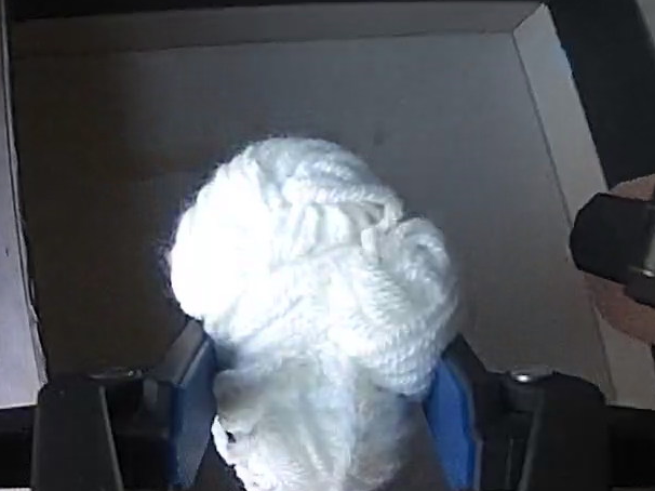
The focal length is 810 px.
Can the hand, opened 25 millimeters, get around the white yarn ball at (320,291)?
no
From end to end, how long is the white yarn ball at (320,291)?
about 67 millimeters
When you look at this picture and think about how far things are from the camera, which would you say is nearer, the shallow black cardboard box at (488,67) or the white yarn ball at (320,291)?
the white yarn ball
